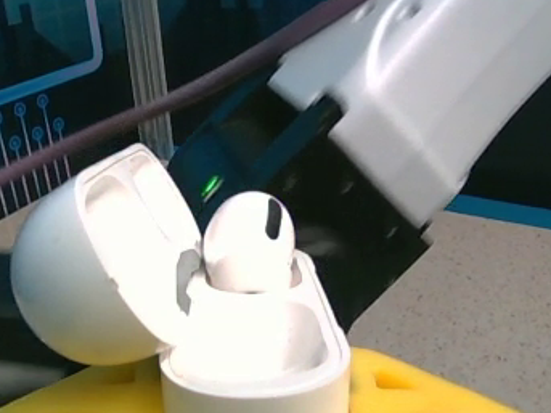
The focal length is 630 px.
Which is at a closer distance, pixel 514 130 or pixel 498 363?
pixel 498 363

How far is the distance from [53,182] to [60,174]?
1.5 cm

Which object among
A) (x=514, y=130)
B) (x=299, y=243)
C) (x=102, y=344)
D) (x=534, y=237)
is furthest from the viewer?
(x=514, y=130)

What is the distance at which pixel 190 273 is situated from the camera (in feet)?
0.271

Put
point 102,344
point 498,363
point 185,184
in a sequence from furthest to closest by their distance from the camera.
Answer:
point 498,363, point 185,184, point 102,344

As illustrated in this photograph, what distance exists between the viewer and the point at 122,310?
0.061 metres

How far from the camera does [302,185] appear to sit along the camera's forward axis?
17.0cm

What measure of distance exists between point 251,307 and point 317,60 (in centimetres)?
13.2

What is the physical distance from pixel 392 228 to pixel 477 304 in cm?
42.9

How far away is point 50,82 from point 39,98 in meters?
0.028

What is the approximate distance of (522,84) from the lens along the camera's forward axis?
189 millimetres

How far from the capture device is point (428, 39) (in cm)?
17.2

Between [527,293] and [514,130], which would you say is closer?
[527,293]

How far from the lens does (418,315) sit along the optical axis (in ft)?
1.864

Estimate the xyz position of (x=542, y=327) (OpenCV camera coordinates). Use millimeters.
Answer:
(225, 101, 545)

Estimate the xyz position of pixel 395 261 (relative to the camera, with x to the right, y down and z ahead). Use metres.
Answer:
(0.035, 0.016, 0.189)

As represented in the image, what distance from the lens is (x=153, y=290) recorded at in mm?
68

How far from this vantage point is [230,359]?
0.069 meters

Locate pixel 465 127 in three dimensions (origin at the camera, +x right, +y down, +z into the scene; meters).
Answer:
(0.056, -0.023, 0.185)

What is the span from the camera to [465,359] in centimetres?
51.5

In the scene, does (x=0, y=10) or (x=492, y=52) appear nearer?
(x=492, y=52)

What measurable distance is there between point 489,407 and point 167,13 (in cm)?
88.8

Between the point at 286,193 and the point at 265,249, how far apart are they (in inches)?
3.52
